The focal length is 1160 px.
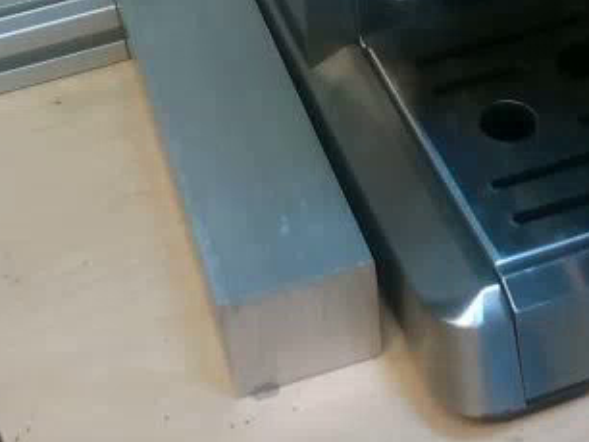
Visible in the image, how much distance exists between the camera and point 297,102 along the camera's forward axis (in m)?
0.409

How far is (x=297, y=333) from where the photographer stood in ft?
1.219

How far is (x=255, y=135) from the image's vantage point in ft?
1.311

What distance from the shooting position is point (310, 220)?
1.217 feet

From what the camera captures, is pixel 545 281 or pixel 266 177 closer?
pixel 545 281

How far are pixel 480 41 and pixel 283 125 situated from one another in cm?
7.8

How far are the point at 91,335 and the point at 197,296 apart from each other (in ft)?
0.130

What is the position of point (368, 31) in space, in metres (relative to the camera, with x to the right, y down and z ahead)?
(0.027, -0.069, 0.424)

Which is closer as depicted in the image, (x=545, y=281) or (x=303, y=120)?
(x=545, y=281)

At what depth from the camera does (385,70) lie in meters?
0.411

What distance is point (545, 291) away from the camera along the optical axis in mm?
342

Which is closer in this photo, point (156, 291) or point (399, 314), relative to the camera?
point (399, 314)

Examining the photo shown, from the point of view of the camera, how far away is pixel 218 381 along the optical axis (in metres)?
0.396

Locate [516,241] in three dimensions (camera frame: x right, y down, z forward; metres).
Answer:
(0.067, 0.006, 0.350)

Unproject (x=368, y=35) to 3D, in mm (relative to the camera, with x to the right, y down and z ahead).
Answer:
(27, -68, 424)

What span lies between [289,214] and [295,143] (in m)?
0.033

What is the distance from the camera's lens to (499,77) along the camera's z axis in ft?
1.316

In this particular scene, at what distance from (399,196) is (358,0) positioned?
0.084 m

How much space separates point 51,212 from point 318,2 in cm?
13.5

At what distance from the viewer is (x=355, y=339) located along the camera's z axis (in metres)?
0.381

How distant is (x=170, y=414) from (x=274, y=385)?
0.117 ft
